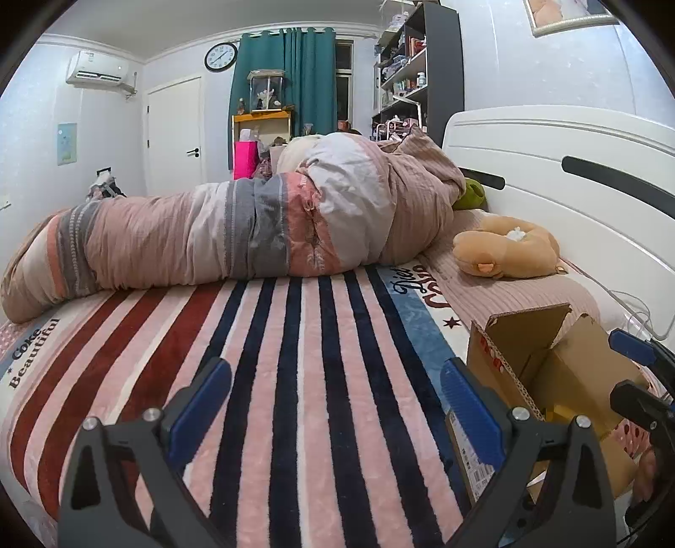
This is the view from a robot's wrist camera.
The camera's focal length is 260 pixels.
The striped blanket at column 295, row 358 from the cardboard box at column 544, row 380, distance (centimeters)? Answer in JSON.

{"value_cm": 38.1}

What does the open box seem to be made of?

The open box seems to be made of brown cardboard.

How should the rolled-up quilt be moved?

Grip a fold and pull gently.

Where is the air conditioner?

The air conditioner is mounted high on the wall to the left of the white door.

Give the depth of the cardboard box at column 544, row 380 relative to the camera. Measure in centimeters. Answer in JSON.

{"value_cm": 24.5}

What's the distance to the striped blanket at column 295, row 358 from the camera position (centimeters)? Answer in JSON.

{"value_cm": 40.7}

